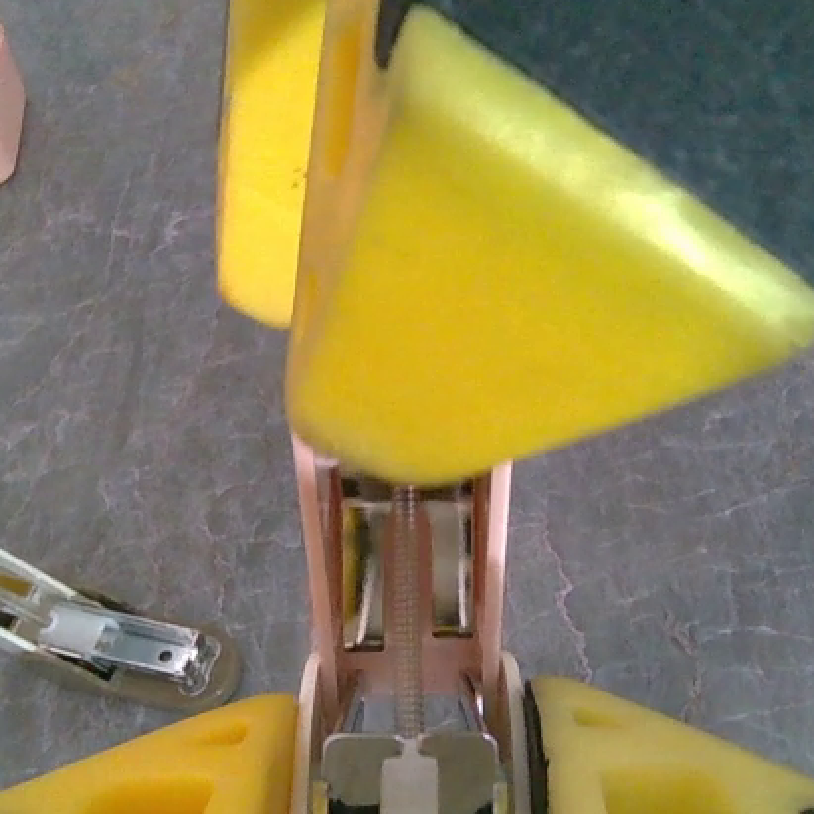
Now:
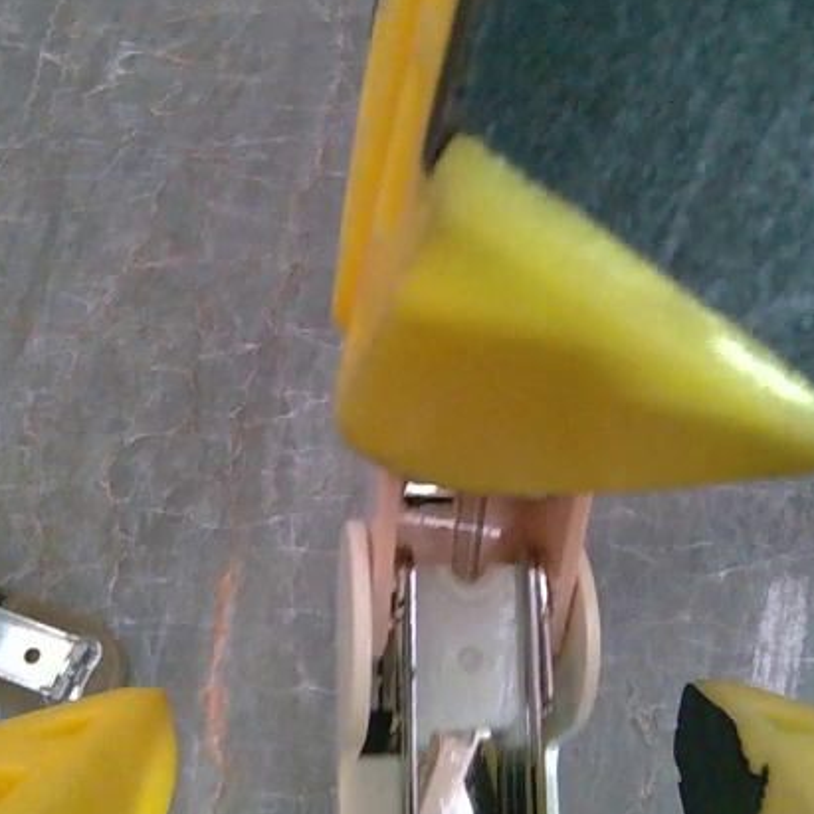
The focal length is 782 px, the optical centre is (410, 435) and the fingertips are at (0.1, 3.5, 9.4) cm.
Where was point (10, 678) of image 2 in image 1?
[150, 672]
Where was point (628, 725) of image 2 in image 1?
[670, 642]
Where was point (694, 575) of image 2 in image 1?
[703, 516]
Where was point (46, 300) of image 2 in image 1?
[140, 402]
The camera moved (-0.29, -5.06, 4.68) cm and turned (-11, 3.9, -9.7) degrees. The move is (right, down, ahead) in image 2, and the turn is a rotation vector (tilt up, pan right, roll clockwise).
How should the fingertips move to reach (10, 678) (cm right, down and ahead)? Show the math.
In image 1: (150, 672)
Lens distortion: small
With the camera's turn undone = (150, 672) rotated by (11, -3.9, 9.7) degrees = (76, 469)
Disparity in y = 469 − 678 = -209 px
Pixels from centre = 469 − 435 = 34 px
Depth = (focal length × move down − pixels from centre × move ahead) / disparity = (782 × (-5.06) − 34 × 4.68) / (-209) = (-3956.92 − 159.12) / (-209) = -4116.04 / (-209) = 19.7 cm
Right of the camera = (x − centre x) × depth / focal length = (10 − 410) × 19.7 / 782 = -10.1 cm
Down from the camera = (y − centre y) × depth / focal length = (678 − 435) × 19.7 / 782 = 6.1 cm
From the fingertips = (right, down, depth) − fingertips = (-10.1, 6.1, 19.7) − (0.1, 3.5, 9.4) = (-10.2, 2.6, 10.3) cm
Would the fingertips close on that exact spot? no
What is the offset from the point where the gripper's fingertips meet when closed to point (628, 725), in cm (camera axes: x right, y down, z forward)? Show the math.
In image 1: (670, 642)
Lens distortion: small
With the camera's turn undone = (670, 642) rotated by (11, -3.9, 9.7) degrees = (580, 519)
Disparity in y = 519 − 725 = -206 px
Pixels from centre = 519 − 435 = 84 px
Depth = (focal length × move down − pixels from centre × move ahead) / disparity = (782 × (-5.06) − 84 × 4.68) / (-206) = (-3956.92 − 393.12) / (-206) = -4350.04 / (-206) = 21.1 cm
Right of the camera = (x − centre x) × depth / focal length = (628 − 410) × 21.1 / 782 = 5.9 cm
Down from the camera = (y − centre y) × depth / focal length = (725 − 435) × 21.1 / 782 = 7.8 cm
From the fingertips = (right, down, depth) − fingertips = (5.9, 7.8, 21.1) − (0.1, 3.5, 9.4) = (5.8, 4.3, 11.7) cm
Would the fingertips close on that exact spot? no
